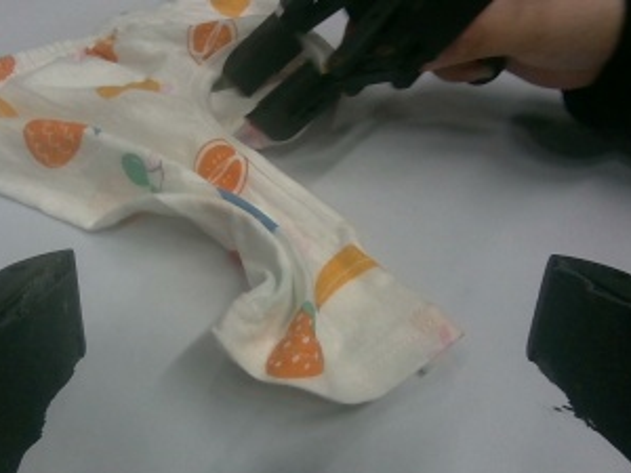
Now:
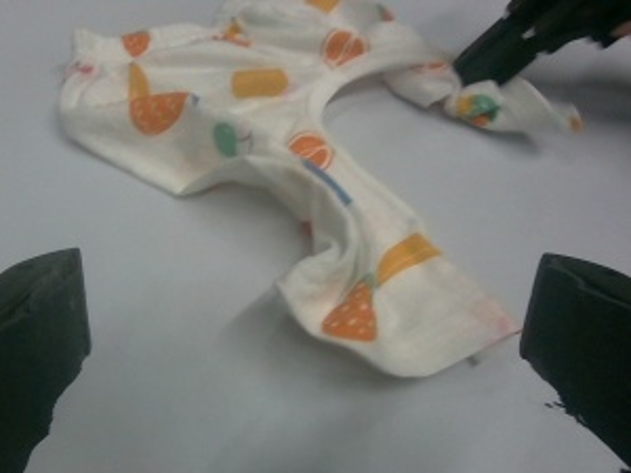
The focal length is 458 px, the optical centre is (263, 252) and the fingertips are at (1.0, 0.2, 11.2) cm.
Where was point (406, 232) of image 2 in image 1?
[339, 244]
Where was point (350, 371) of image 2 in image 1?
[301, 405]
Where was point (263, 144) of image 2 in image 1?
[176, 173]
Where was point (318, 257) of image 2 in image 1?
[253, 293]
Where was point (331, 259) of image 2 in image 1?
[267, 293]
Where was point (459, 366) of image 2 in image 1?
[409, 380]
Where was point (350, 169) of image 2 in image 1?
[267, 176]
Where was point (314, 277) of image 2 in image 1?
[251, 316]
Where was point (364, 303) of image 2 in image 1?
[306, 336]
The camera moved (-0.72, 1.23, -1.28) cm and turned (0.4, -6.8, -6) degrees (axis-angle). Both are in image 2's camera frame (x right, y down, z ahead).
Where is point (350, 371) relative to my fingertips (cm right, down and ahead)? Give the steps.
Match in image 1: (301, 405)
Lens distortion: small
Corrected for the turn = (301, 405) rotated by (-0.4, 6.8, 6) degrees = (340, 417)
Parallax in y = 417 − 371 = 46 px
Pixels from centre = 417 − 252 = 165 px
Depth = (focal length × move down − pixels from centre × move ahead) ÷ parallax = (458 × 1.23 − 165 × (-1.28)) ÷ 46 = (563.34 − (-211.2)) ÷ 46 = 774.54 ÷ 46 = 16.8 cm
Right of the camera = (x − centre x) × depth ÷ focal length = (350 − 263) × 16.8 ÷ 458 = 3.2 cm
Down from the camera = (y − centre y) × depth ÷ focal length = (371 − 252) × 16.8 ÷ 458 = 4.4 cm
From the fingertips = (right, down, depth) − fingertips = (3.2, 4.4, 16.8) − (1.0, 0.2, 11.2) = (2.2, 4.2, 5.6) cm
Between the fingers? no
